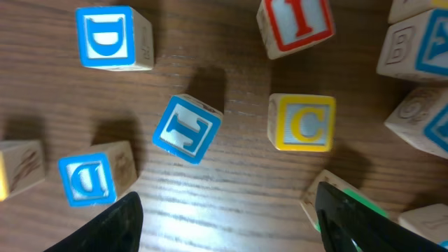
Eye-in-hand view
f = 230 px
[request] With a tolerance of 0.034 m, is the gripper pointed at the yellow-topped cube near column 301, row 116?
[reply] No
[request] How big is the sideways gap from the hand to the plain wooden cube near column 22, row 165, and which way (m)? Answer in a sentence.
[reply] Lining my fingers up with the plain wooden cube near column 22, row 165 takes a sideways move of 0.129 m left.
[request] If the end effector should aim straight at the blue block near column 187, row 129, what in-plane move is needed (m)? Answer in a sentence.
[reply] Relative to where the gripper currently aims, the blue block near column 187, row 129 lies 0.019 m left and 0.018 m up.
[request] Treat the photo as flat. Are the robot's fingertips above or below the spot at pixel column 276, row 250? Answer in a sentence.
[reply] The robot's fingertips appear above the spot at pixel column 276, row 250 in the photo.
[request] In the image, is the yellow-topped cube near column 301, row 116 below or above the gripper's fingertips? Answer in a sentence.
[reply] In the image, the yellow-topped cube near column 301, row 116 is above the gripper's fingertips.
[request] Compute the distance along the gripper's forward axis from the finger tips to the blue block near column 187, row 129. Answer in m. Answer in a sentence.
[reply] Depth-wise, along the approach, the blue block near column 187, row 129 lies in front of the fingers by 0.040 m.
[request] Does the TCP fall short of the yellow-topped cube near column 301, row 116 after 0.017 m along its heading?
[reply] Yes
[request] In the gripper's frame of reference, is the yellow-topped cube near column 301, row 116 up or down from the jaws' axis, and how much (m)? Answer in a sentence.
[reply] The up/down move of the end effector in its own frame that lines it up with the yellow-topped cube near column 301, row 116 is 0.025 m up.
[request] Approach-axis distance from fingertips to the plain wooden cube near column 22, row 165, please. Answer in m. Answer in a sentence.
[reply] Counting only the direction the gripper points, the plain wooden cube near column 22, row 165 is ahead of the jaw tips by 0.049 m.
